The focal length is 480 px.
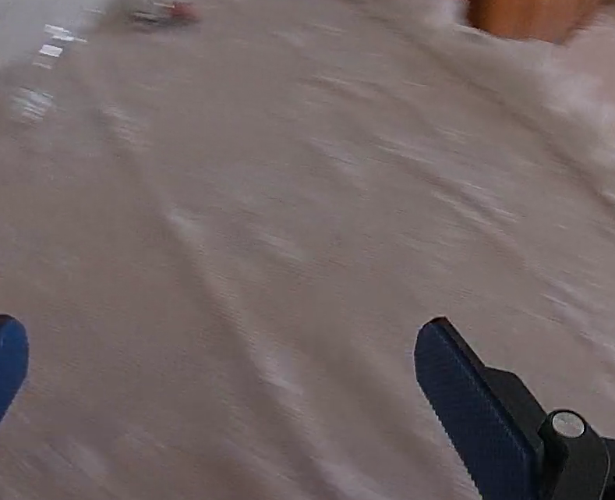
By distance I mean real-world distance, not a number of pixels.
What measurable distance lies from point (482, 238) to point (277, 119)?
16.6 cm

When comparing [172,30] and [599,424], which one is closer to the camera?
[599,424]

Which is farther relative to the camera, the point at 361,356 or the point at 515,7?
the point at 515,7

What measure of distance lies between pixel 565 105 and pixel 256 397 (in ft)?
1.135

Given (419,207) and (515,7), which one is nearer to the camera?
(419,207)

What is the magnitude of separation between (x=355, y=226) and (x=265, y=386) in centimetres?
11.4

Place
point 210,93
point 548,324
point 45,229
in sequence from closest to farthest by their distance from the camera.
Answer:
point 45,229
point 548,324
point 210,93

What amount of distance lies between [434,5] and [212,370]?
0.397 m

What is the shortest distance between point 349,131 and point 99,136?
0.179m

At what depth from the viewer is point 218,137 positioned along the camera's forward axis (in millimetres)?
319

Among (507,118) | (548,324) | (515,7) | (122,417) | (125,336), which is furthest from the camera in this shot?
(515,7)

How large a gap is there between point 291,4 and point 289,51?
81 millimetres

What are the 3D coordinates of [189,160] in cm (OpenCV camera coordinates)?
(-7.7, -5.9, 30.5)

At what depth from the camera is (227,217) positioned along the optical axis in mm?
287

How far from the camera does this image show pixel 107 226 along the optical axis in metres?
0.270

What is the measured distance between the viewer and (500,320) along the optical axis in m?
0.282

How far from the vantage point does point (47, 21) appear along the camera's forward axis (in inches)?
12.43

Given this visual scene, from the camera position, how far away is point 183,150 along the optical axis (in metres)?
0.309

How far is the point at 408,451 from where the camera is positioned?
9.32 inches

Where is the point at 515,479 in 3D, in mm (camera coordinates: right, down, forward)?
(40, 43, 76)

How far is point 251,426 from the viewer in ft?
0.756

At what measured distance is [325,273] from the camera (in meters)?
0.279

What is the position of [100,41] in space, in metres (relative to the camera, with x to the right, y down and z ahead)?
(-0.174, -0.178, 0.355)
